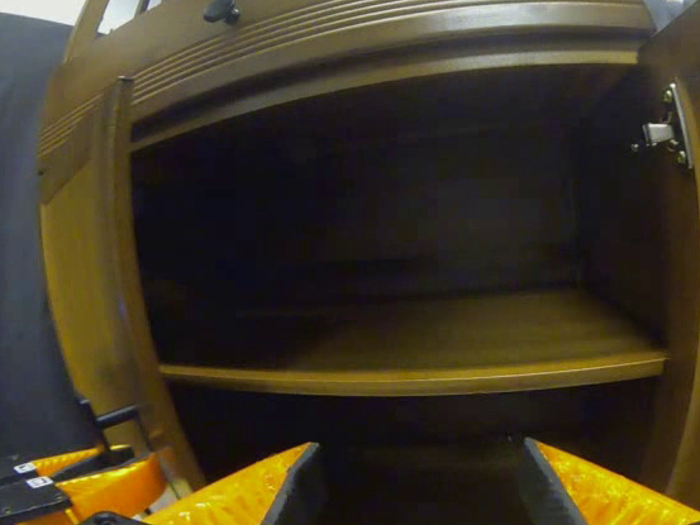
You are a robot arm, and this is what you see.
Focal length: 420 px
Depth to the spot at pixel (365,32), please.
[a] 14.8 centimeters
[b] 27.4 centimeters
b

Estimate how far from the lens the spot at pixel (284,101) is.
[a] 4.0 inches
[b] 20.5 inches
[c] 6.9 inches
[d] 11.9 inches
d

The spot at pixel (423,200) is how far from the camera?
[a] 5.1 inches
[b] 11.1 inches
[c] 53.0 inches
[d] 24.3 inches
d

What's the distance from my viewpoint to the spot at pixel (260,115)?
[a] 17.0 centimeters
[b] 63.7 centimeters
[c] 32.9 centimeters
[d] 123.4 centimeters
c

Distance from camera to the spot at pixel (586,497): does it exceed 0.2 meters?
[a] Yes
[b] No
b

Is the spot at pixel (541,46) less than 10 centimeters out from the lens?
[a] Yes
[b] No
b

